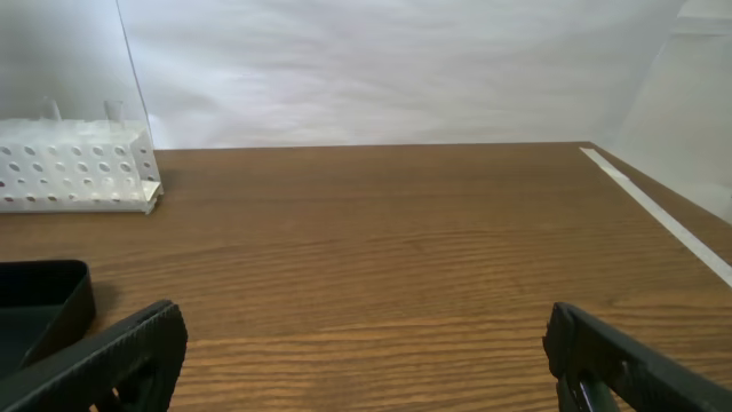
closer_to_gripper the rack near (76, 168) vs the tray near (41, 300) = tray
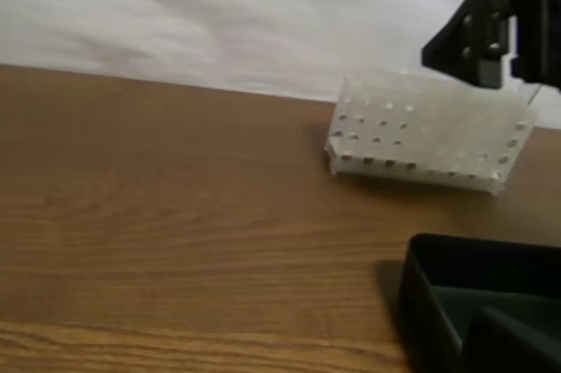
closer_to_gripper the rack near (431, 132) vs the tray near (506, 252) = tray
